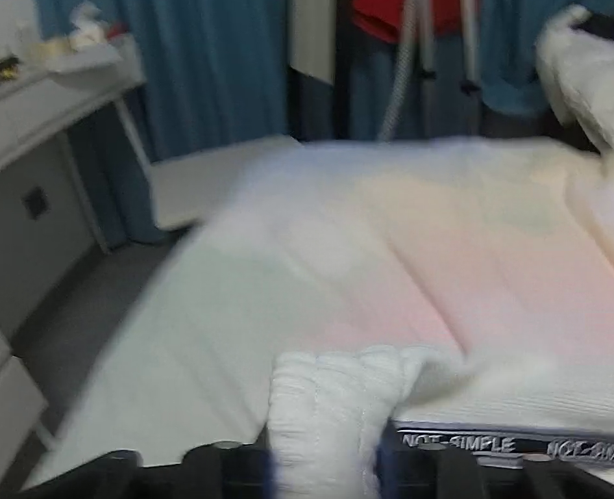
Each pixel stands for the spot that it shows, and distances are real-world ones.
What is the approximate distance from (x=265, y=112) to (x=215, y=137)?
0.702ft

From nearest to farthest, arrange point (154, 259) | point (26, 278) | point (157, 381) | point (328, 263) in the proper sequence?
point (157, 381), point (328, 263), point (26, 278), point (154, 259)

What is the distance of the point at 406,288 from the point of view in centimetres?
27.9

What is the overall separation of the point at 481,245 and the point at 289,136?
115.7 cm

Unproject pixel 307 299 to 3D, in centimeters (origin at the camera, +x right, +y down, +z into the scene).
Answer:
(0.0, 2.9, 28.5)

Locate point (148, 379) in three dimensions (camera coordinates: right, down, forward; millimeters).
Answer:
(-91, 71, 258)

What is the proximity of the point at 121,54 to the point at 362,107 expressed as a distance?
763mm

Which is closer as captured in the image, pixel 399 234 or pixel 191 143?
pixel 399 234

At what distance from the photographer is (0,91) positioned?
884 mm

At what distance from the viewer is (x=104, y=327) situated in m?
1.450

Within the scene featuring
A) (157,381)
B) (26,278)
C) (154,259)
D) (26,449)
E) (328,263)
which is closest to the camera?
(157,381)

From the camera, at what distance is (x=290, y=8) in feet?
4.005

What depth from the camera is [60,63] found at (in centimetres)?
107.6

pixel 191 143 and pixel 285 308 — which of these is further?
pixel 191 143

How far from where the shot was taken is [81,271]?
175.5 centimetres

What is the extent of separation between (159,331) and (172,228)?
70.9 cm

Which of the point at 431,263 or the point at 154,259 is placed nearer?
the point at 431,263

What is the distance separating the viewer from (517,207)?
328 mm

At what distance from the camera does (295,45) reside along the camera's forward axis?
1.220 meters

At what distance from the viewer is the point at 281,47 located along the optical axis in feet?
4.773

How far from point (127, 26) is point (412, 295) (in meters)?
1.666

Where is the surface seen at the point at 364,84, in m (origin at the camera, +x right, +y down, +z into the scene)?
(0.166, -0.499, 1.392)

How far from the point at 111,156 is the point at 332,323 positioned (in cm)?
169.0
